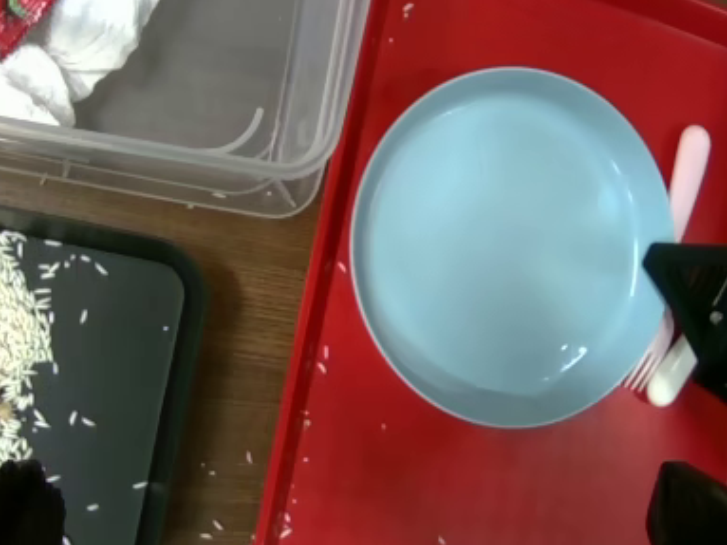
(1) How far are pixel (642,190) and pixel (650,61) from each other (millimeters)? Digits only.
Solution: 79
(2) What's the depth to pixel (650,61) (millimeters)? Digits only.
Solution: 359
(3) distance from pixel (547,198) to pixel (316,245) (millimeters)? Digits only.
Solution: 132
